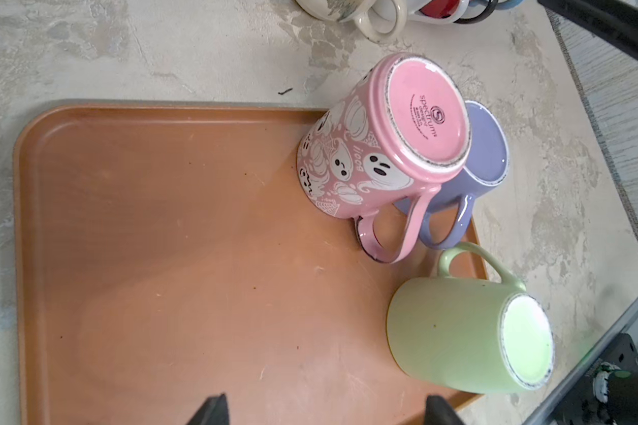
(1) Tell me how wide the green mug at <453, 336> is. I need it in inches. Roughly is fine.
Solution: About 4 inches across.
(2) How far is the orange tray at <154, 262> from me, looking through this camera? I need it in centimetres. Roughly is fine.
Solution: I'd estimate 23 centimetres.
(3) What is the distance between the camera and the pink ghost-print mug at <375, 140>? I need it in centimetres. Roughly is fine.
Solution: Close to 21 centimetres.
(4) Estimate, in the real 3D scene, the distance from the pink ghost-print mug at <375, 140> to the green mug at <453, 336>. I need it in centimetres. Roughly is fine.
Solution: I get 15 centimetres.
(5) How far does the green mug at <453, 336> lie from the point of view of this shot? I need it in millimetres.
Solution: Somewhere near 244 millimetres.
